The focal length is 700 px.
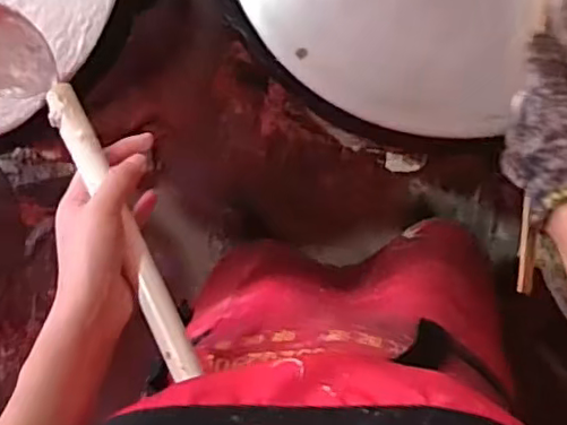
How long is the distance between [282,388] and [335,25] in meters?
0.308

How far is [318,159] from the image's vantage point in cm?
129.5

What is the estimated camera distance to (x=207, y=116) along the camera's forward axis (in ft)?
4.533

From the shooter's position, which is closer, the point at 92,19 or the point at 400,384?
the point at 400,384

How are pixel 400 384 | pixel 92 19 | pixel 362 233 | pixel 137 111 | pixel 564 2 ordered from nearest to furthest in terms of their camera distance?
pixel 400 384 < pixel 564 2 < pixel 92 19 < pixel 137 111 < pixel 362 233

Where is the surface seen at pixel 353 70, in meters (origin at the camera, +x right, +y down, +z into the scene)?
(0.055, -0.111, 0.551)

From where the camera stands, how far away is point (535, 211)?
481mm

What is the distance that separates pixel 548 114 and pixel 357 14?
0.171 m

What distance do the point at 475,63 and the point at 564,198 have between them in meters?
0.140

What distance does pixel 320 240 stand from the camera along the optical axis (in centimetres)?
131.2

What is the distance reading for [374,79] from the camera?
547 mm

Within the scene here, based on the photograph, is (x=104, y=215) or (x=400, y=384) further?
(x=104, y=215)

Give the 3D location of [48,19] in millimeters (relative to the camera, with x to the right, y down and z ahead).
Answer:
(-200, -164, 583)

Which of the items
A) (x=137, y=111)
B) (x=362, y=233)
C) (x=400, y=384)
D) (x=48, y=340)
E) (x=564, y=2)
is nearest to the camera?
(x=400, y=384)

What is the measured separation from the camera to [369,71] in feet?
1.802

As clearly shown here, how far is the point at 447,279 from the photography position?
27.46 inches

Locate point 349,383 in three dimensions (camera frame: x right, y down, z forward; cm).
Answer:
(3.5, 9.2, 37.5)

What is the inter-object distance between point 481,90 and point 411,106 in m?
0.059

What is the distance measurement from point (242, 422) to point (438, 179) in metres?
1.098

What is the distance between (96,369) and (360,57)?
30.8 centimetres

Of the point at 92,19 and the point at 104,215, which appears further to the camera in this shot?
the point at 92,19

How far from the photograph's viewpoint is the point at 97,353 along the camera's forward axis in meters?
0.433

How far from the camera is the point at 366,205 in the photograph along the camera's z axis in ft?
4.312
